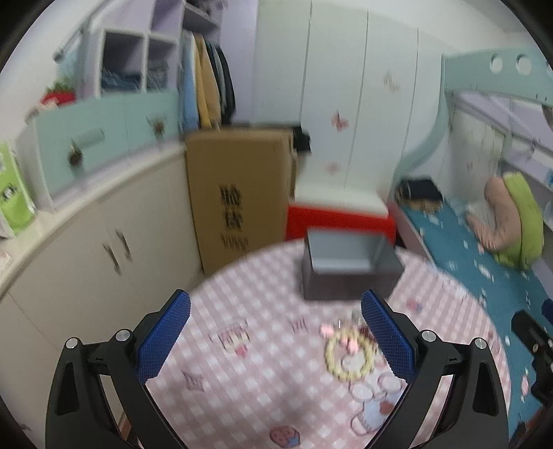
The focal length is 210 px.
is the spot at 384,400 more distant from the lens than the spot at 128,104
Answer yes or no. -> no
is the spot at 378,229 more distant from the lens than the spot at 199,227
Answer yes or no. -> yes
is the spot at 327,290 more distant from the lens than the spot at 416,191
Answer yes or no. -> no
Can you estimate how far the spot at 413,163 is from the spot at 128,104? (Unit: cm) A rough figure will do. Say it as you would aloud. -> one hundred seventy-six centimetres
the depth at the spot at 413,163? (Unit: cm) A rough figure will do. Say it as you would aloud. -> one hundred thirty-two centimetres
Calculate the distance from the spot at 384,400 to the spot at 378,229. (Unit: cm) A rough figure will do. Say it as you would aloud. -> one hundred twenty-eight centimetres
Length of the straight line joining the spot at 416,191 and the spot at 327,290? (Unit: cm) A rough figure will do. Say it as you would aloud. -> one hundred thirty-three centimetres
